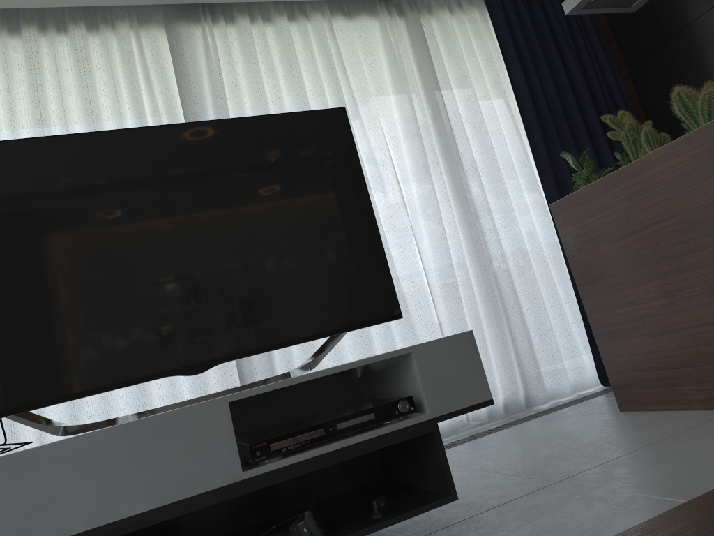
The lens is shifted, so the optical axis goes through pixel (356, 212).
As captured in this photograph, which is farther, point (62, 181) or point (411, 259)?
point (411, 259)

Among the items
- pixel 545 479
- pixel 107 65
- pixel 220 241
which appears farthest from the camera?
pixel 107 65

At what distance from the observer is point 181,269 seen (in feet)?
5.53

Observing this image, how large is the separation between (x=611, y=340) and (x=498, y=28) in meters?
2.26

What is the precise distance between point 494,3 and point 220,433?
350cm

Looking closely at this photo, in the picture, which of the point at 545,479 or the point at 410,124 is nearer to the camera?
the point at 545,479

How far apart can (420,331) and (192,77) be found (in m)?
1.83

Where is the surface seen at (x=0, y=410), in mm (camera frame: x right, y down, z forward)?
(-841, 464, 1452)

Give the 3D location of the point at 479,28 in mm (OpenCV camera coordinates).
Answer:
(801, -1208, 4032)

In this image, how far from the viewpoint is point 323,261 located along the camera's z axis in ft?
5.98

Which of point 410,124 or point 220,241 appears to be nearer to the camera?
point 220,241

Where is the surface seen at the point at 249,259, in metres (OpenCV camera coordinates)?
(-0.30, 0.13, 1.75)

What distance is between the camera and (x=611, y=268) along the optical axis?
103 inches

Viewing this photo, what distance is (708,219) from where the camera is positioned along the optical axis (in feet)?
7.08

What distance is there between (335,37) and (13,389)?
270 cm

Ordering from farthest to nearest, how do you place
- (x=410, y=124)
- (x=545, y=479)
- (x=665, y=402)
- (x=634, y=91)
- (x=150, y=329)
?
(x=634, y=91), (x=410, y=124), (x=665, y=402), (x=545, y=479), (x=150, y=329)

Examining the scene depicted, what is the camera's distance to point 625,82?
429cm

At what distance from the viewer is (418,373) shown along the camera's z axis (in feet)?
5.24

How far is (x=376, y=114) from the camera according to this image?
142 inches

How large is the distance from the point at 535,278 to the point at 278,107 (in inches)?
69.8

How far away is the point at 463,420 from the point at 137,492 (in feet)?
7.29

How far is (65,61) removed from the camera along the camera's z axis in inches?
125

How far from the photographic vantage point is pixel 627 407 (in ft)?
8.70
